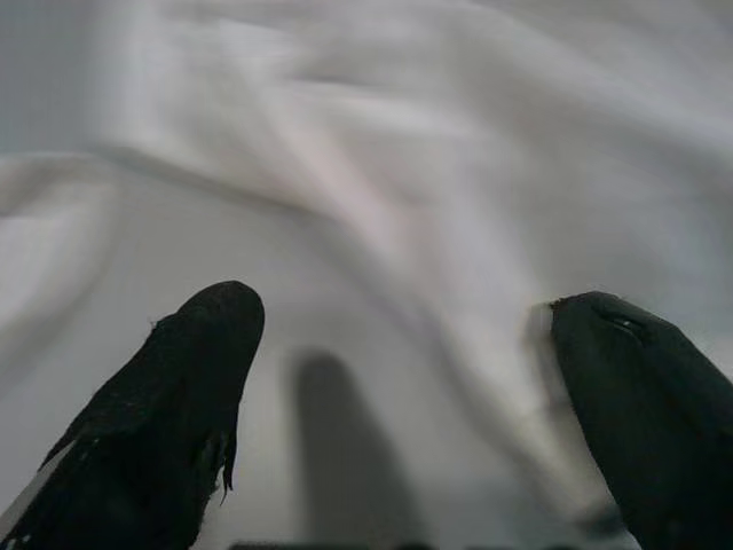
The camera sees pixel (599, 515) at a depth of 8.7 cm.
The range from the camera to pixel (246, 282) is 13.9 cm.
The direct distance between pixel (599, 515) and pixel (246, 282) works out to 10.5 cm.
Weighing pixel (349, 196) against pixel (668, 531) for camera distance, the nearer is pixel (668, 531).
